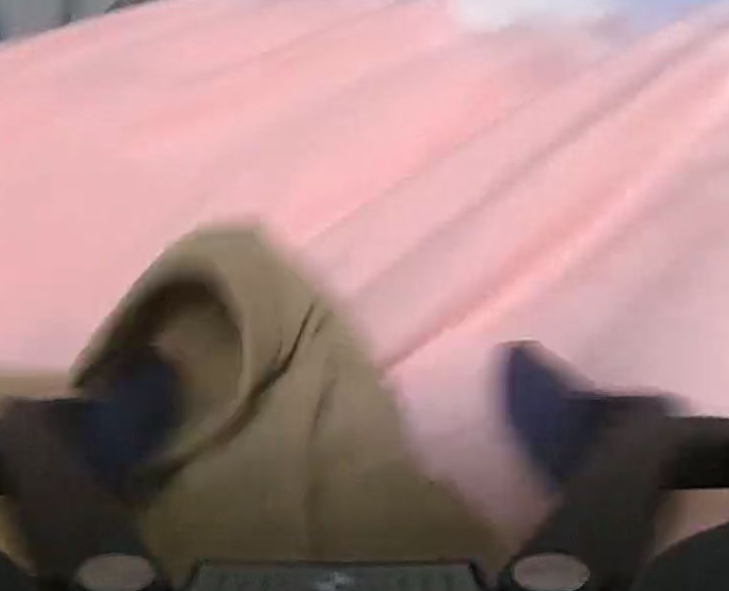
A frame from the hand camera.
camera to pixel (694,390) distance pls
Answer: 15.4 cm
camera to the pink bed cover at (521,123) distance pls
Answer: 21.5 cm
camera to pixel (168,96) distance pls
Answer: 24.0 cm
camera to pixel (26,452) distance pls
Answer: 7.7 cm
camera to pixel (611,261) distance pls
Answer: 17.8 cm
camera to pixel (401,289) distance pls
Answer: 18.5 cm
